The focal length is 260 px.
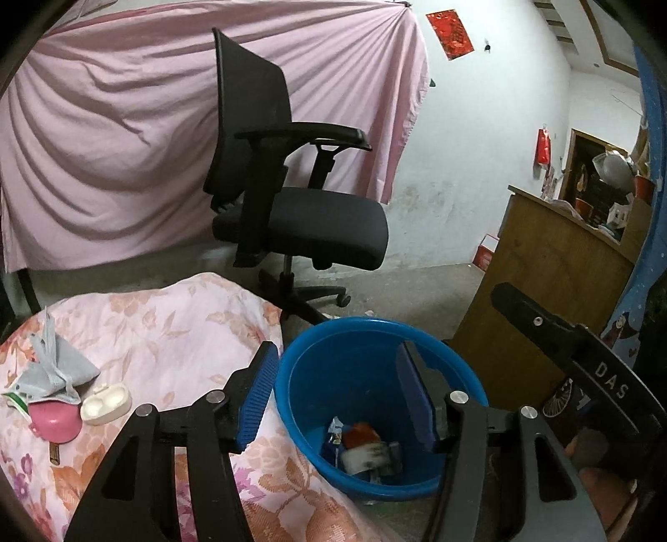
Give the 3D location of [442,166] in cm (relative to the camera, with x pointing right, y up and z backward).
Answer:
(62.6, 66.7, -129.8)

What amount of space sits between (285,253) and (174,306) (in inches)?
11.96

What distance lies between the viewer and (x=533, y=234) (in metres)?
0.500

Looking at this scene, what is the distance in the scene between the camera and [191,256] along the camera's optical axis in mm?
948

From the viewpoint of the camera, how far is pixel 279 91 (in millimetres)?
659

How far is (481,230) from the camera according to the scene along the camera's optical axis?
180.1 cm

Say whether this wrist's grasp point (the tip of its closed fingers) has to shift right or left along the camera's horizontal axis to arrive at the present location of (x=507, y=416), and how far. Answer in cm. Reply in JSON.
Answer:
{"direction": "right", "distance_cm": 5.8}

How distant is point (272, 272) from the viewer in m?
1.124

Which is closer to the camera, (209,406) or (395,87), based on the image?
(209,406)

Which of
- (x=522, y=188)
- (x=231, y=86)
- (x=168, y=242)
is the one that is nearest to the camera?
(x=231, y=86)

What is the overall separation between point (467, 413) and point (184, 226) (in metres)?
0.997

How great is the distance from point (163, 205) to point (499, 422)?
3.291 ft

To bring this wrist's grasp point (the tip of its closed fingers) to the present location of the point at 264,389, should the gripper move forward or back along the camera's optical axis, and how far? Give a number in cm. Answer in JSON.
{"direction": "back", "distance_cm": 4.2}

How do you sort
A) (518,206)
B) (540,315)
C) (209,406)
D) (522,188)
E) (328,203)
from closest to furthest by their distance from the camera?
(209,406), (540,315), (518,206), (328,203), (522,188)

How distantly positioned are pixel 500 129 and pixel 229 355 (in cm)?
209.5

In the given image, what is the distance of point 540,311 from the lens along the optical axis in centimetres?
10.6

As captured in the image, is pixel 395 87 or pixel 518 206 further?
pixel 395 87

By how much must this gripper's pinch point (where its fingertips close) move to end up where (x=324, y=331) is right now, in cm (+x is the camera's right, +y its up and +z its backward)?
(-1.4, -3.4, -21.3)

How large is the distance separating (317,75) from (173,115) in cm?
55.6

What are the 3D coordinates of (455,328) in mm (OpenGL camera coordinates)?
(620, -245, -1206)

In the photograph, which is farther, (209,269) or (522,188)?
(522,188)

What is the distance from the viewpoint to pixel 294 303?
0.839 metres

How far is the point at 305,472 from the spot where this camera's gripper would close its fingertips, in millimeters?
101

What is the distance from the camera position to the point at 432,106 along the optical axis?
1.056m

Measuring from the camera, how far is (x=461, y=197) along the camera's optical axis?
149.9 cm

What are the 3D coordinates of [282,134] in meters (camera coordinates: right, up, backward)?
(-0.086, 0.240, -0.363)

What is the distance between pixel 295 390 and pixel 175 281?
0.952 meters
